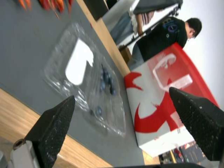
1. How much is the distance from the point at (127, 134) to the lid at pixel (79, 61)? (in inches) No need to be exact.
10 inches
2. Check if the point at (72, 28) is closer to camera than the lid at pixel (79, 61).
no
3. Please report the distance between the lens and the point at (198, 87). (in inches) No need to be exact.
15 inches
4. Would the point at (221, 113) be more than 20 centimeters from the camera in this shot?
no
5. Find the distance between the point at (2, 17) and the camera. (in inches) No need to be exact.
6 inches
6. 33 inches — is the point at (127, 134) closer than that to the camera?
yes
